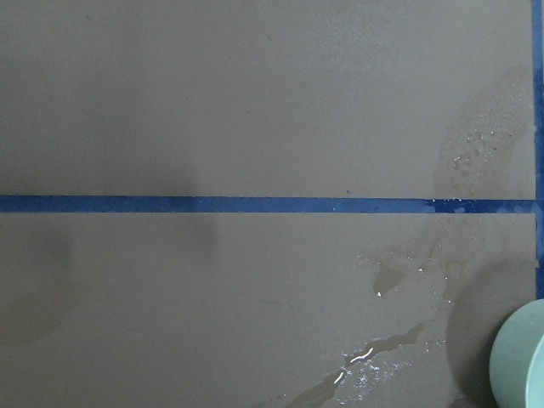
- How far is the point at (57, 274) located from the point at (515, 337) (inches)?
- Roughly 11.6 inches.
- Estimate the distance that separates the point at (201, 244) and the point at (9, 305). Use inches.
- Roughly 4.3 inches.
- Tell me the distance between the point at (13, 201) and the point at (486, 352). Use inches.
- Roughly 12.8 inches.
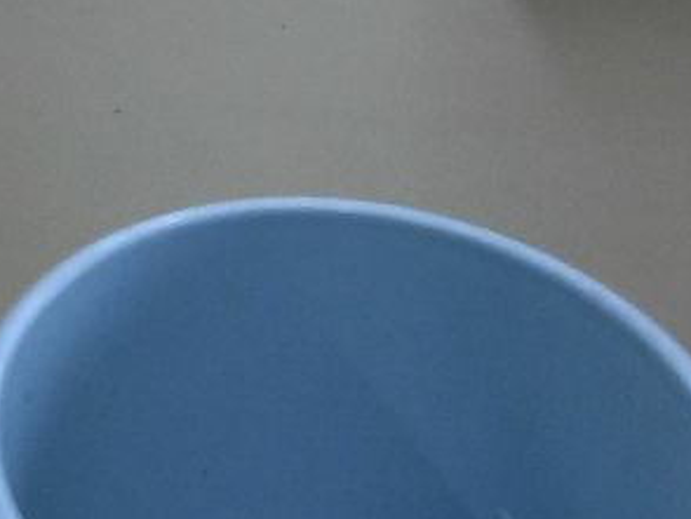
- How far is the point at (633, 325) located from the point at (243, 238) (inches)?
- Roughly 1.9 inches.
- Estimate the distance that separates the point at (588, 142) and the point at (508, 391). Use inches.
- Roughly 10.8 inches.
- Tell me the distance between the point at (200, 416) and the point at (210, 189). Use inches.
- Roughly 8.0 inches.
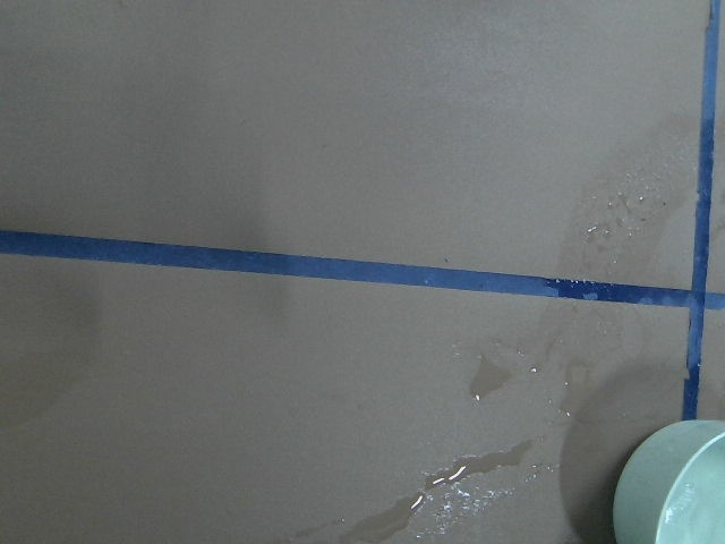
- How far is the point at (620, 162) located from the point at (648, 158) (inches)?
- Roughly 0.7 inches.
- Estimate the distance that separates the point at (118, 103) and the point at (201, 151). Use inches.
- Roughly 1.6 inches.
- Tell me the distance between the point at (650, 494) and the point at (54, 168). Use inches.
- Roughly 12.5 inches.
